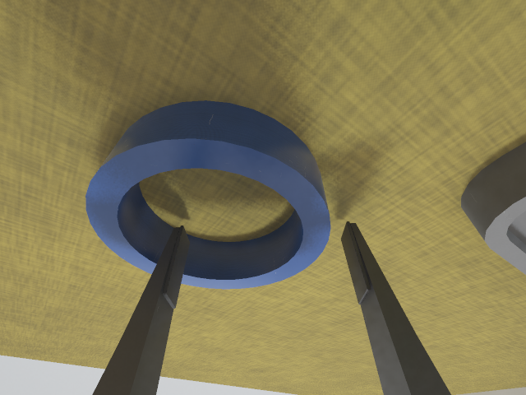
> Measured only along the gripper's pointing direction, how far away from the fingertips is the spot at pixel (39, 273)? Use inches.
0.6 inches
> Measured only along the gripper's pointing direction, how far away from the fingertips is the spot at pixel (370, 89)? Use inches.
0.4 inches
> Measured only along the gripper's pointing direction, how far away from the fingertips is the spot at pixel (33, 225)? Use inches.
0.6 inches
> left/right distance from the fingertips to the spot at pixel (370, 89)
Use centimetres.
right: 3.6 centimetres
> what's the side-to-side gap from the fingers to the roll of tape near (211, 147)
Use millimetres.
left: 16 millimetres
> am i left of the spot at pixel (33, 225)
no
